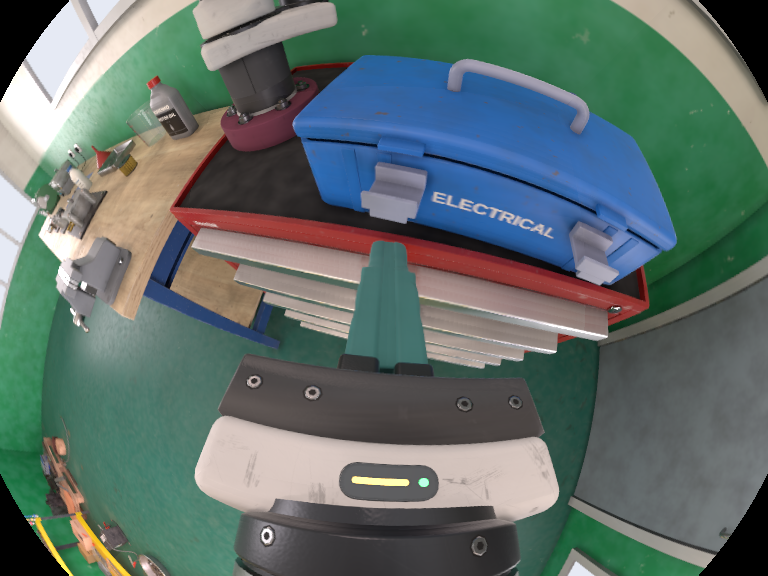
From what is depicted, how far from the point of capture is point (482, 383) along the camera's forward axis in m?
0.063

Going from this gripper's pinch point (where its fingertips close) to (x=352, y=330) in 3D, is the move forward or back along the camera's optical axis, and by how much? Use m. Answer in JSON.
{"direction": "back", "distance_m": 0.077}

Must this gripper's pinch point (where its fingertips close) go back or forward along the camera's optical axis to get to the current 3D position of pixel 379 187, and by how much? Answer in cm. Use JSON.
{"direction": "forward", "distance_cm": 2.1}

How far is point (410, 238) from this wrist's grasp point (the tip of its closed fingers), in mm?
78

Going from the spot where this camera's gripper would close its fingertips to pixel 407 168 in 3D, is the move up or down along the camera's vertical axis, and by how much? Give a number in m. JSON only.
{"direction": "up", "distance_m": 0.068}

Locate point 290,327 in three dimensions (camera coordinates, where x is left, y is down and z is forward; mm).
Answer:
(462, 195, 1204)

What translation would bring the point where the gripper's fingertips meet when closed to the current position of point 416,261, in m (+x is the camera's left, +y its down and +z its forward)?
(-0.031, -0.005, 0.098)

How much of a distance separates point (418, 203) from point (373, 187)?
0.038m

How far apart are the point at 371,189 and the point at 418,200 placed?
1.46 inches

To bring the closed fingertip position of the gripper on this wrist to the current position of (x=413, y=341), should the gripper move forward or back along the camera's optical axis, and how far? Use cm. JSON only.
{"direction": "back", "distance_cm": 7.8}

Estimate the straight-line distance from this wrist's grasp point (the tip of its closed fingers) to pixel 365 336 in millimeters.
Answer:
89

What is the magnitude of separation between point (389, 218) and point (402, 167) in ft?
0.139

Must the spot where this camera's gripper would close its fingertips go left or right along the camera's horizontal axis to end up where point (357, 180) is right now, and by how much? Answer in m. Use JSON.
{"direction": "left", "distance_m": 0.026}

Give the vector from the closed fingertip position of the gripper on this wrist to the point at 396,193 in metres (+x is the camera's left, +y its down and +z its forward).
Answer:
(-0.007, -0.048, 0.017)

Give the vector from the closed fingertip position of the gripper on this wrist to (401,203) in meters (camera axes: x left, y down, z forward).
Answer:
(-0.009, -0.034, 0.001)

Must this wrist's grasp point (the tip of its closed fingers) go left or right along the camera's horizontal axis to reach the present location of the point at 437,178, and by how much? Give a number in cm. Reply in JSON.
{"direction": "right", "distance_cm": 3.9}

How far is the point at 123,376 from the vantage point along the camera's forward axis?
109.3 centimetres

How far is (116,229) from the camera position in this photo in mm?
405

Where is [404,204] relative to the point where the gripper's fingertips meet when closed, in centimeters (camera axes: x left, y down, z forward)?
(-1.1, -3.4, 0.1)

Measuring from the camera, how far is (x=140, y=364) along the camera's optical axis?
1130mm
